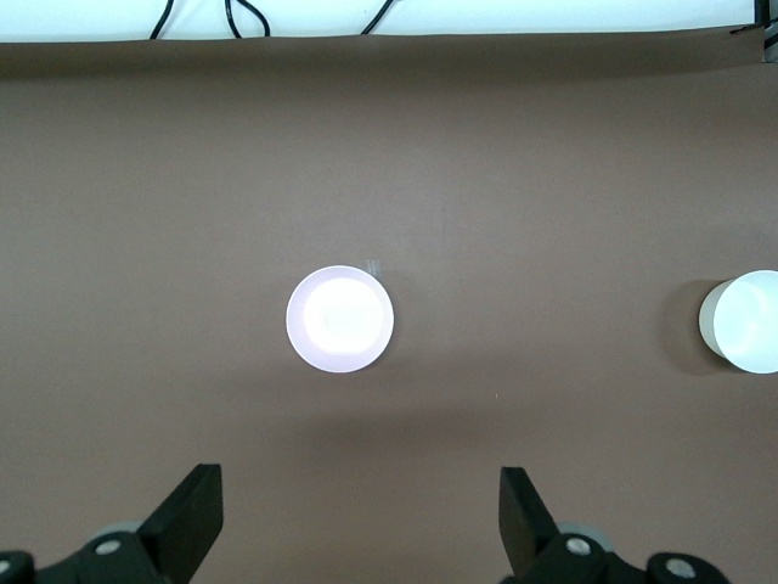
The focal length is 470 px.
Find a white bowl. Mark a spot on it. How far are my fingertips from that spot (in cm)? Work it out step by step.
Where the fingertips would meet: at (363, 475), depth ≈ 16.4 cm
White bowl: at (744, 320), depth ≈ 54.4 cm
Ahead = object depth − fingertip depth = 54.4 − 16.4 = 38.0 cm
Right of the fingertips ≈ 42.0 cm
Down from the fingertips ≈ -3.5 cm
Straight-line distance = √(ahead² + right² + down²) = √(38.0² + 42.0² + (-3.5)²) = 56.7 cm
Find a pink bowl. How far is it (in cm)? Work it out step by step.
Position in the image: (340, 318)
Edges: (286, 319), (394, 319)
Size in the image = 394 − 286 = 108 px
True size ≈ 12.8 cm
Distance from the camera = focal length × true size ÷ size in the image = 470 × 12.8 ÷ 108 = 55.7 cm
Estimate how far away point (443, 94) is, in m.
0.559
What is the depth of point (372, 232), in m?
0.568
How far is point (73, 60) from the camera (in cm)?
55.0
